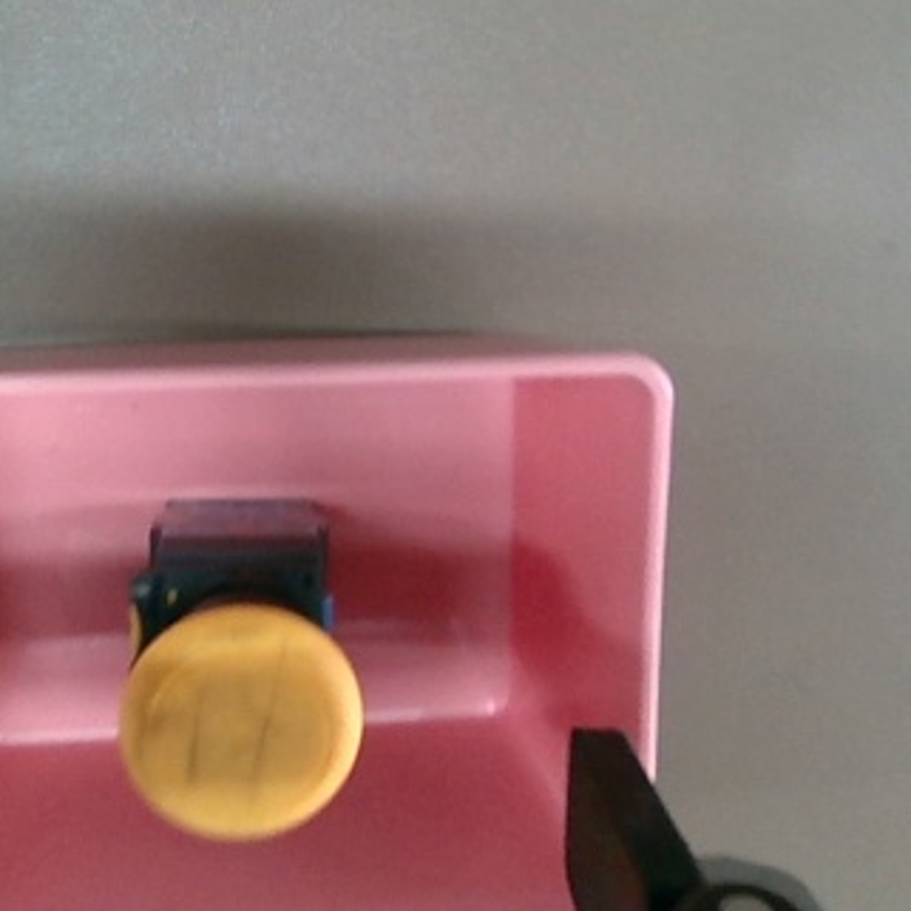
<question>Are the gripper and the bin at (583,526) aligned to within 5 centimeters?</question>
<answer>No.</answer>
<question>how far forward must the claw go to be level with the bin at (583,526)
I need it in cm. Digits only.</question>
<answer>5.6</answer>
